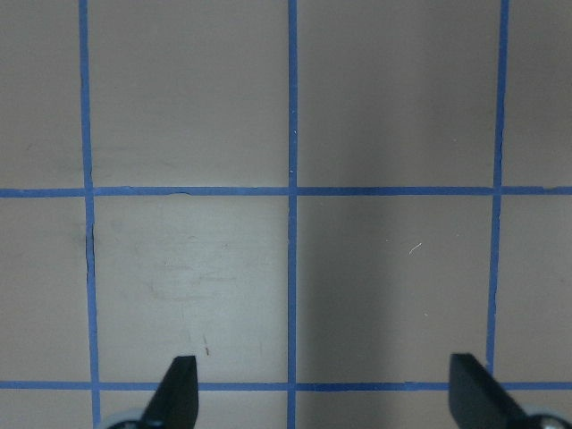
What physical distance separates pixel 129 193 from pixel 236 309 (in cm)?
18.8

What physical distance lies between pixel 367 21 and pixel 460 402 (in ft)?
1.45

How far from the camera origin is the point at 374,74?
47.8 cm

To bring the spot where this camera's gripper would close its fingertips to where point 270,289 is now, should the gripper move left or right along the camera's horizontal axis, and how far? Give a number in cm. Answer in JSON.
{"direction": "left", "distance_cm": 3.5}

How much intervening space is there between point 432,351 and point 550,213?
0.22 metres

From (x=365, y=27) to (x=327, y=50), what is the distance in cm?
5.0

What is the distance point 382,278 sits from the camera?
49.6cm

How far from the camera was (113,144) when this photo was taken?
48.5cm

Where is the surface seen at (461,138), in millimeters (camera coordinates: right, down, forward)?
(201, -87, 484)

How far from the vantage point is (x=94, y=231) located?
0.49 metres

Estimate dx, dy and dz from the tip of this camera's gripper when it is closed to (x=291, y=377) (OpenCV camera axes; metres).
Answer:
(-0.010, 0.142, 0.345)

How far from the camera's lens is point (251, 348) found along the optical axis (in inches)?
19.78

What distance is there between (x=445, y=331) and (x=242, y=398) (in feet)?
0.85

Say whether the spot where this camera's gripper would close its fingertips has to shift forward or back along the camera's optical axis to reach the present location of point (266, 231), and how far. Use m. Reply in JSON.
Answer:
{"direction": "forward", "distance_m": 0.332}

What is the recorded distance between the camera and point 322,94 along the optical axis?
0.48 m

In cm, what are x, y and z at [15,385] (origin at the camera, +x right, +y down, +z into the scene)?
(-33.8, 21.2, 50.6)

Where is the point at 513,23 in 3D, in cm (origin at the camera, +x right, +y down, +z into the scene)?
(25.7, -21.9, 47.4)

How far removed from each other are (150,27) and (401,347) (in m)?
0.48

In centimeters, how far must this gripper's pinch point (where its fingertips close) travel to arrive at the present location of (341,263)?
33.8

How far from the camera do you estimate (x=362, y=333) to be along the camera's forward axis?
501 mm

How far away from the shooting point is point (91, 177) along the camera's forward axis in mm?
488

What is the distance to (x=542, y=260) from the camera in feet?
1.62
